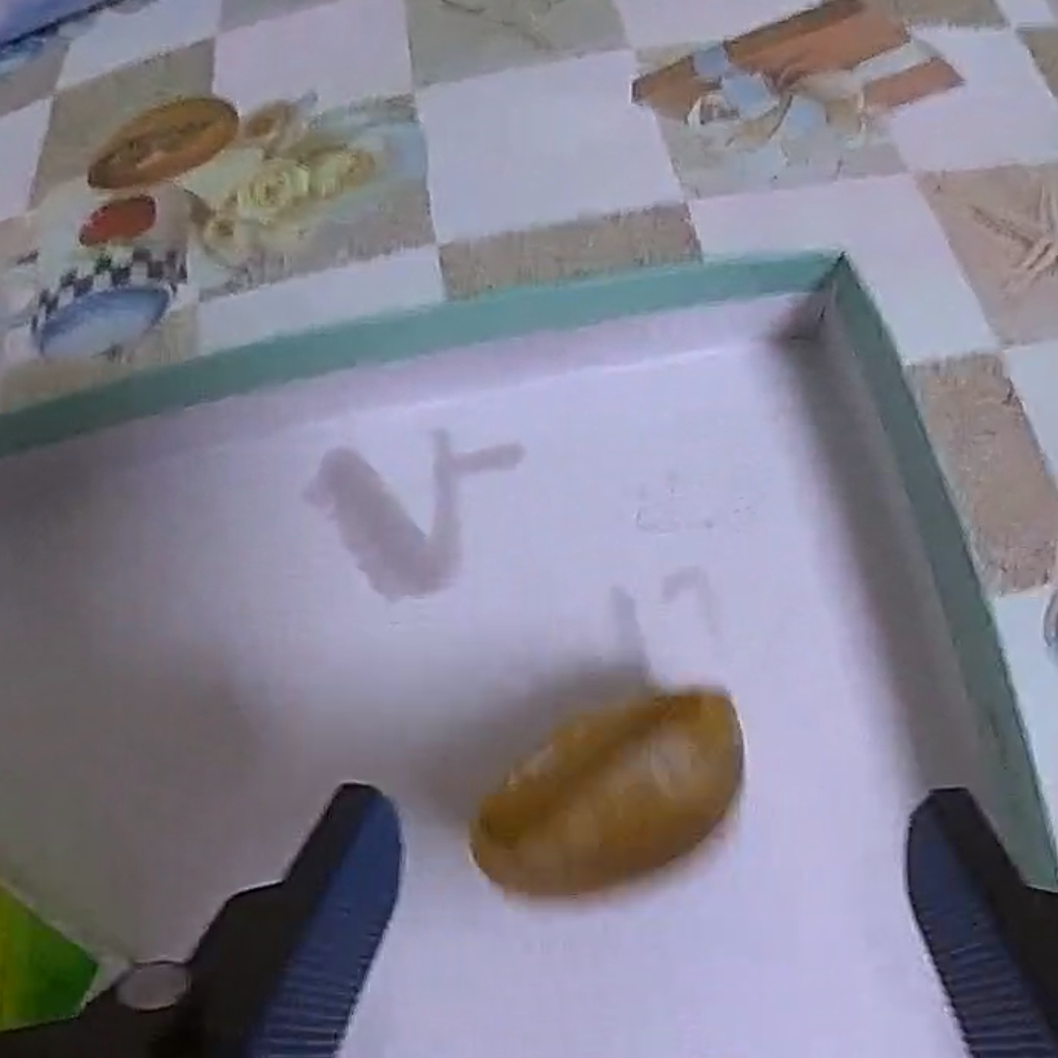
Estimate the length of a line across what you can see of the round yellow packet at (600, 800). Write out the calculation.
Real size ≈ 4.9 cm
Edge pixels: (470, 846), (742, 751)
Apparent size = √((742 - 470)² + (846 - 751)²) = 288 px
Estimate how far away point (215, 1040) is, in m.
0.066
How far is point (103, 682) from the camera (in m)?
0.190
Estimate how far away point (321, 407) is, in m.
0.210
